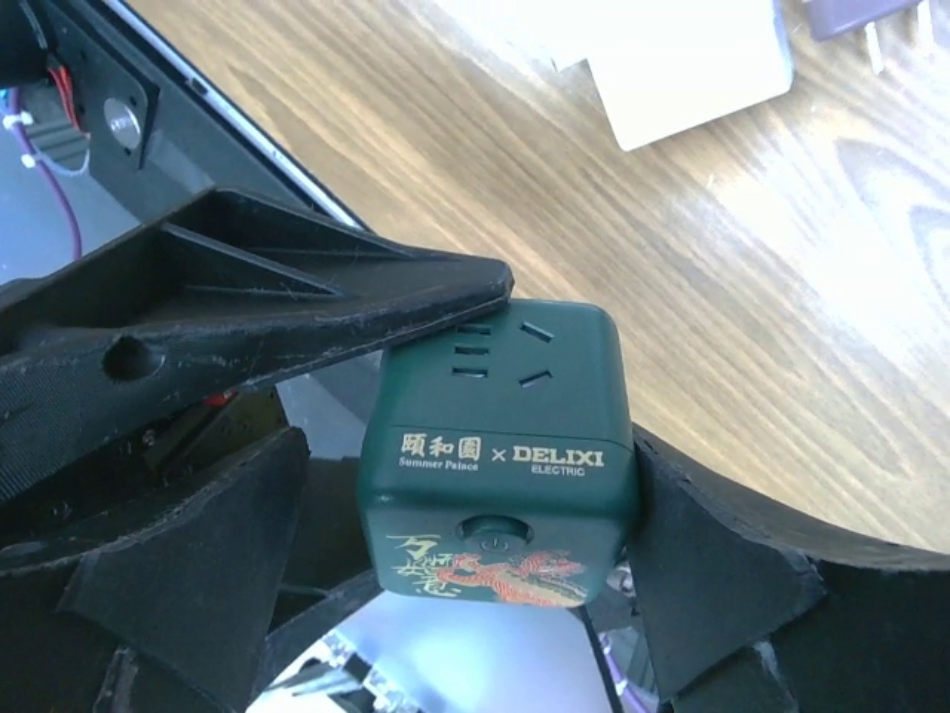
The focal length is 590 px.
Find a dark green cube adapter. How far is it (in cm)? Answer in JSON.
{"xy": [499, 468], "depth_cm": 11.0}
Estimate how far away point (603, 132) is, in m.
0.243
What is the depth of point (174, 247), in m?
0.130
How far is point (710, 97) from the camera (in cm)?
19.0
